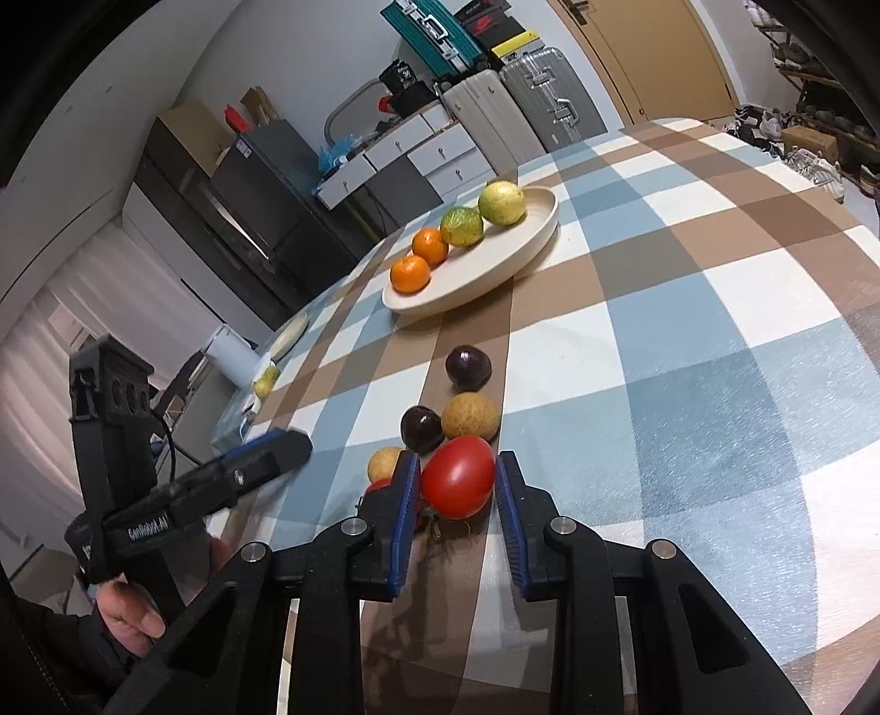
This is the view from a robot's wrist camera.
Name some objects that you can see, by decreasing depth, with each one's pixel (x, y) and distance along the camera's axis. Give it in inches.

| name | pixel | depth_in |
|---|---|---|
| white drawer cabinet | [356, 172] | 63.2 |
| white drawer cabinet | [453, 176] | 62.7 |
| white drawer cabinet | [450, 144] | 56.8 |
| white drawer cabinet | [414, 131] | 55.8 |
| silver suitcase | [489, 113] | 50.2 |
| white oval plate | [293, 329] | 39.1 |
| white plastic pitcher | [226, 349] | 38.9 |
| green citrus fruit | [460, 226] | 12.5 |
| white oval plate | [466, 275] | 12.1 |
| green citrus fruit | [502, 203] | 11.8 |
| dark purple grape | [468, 368] | 7.5 |
| dark purple grape | [421, 430] | 7.0 |

